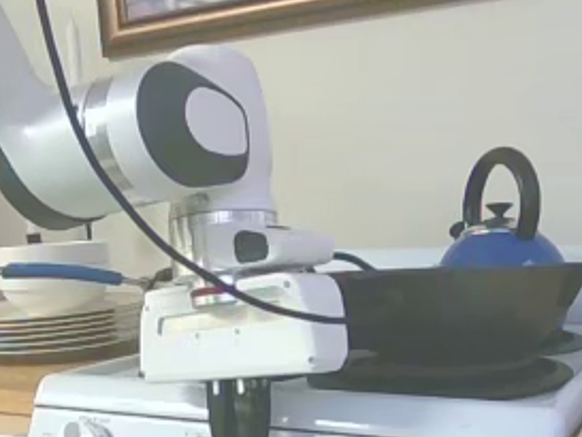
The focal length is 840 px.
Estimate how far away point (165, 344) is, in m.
0.691
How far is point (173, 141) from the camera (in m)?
0.546
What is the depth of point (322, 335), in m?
0.590
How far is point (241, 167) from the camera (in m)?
0.602
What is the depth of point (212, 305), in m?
0.656
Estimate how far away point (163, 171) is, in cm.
55.2
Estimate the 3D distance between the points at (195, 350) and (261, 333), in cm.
7.5
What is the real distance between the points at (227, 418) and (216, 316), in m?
0.080
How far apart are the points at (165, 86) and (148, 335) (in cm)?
23.3
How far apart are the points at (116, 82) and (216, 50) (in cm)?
10.8
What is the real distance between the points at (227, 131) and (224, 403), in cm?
20.9
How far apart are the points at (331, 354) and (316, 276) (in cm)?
5.8
